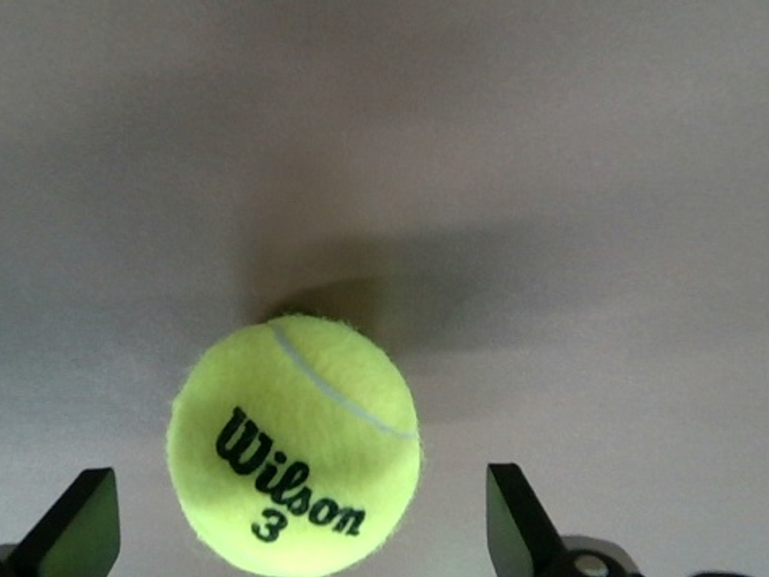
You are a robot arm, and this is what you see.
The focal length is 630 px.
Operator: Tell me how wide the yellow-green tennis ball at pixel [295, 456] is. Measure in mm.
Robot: 62
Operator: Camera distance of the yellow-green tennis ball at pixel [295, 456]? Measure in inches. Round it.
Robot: 6
